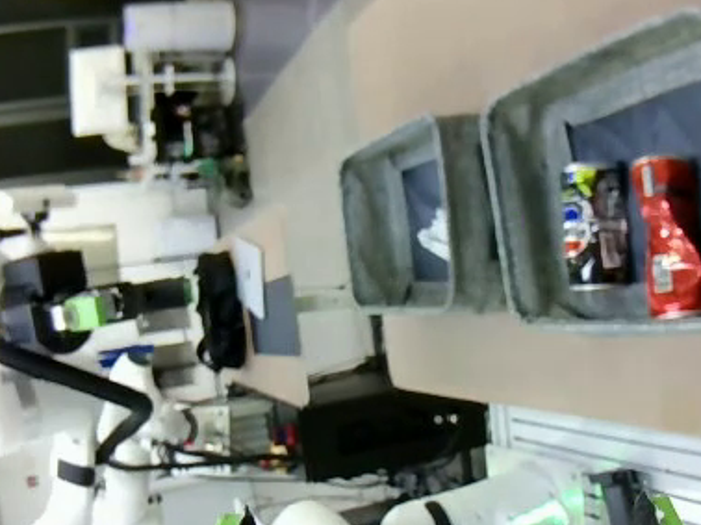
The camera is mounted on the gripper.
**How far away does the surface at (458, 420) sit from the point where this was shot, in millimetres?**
around 2176 millimetres

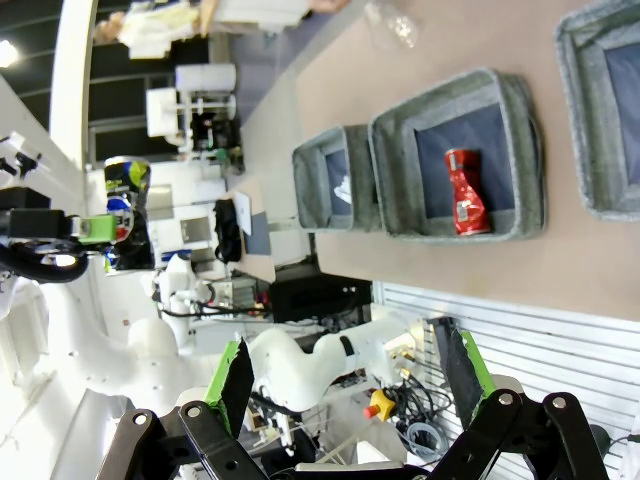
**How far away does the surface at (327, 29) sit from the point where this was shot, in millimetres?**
around 2453 millimetres

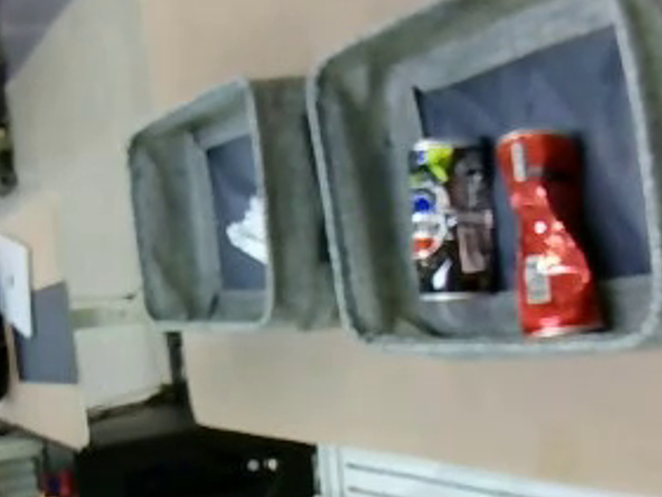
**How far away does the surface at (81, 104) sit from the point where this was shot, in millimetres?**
around 3863 millimetres

